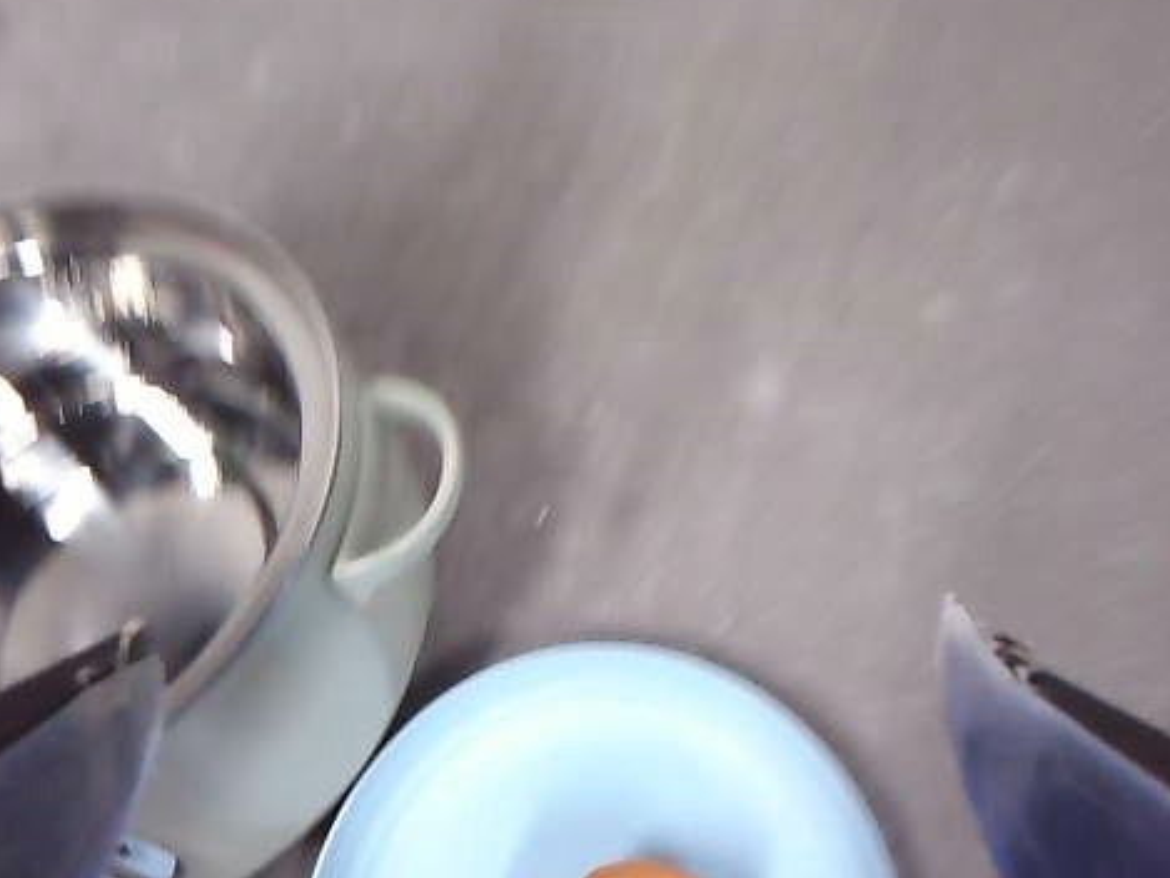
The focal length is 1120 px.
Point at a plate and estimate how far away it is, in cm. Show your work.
Location: (585, 754)
Edge pixels: (328, 840), (881, 840)
Size in the image = 881 - 328 = 553 px
Actual size ~ 19.1 cm
Depth = focal length * actual size / size in the image = 1120 * 19.1 / 553 = 38.7 cm
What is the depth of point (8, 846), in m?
0.092
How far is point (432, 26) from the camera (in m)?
0.666
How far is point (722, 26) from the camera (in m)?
0.629
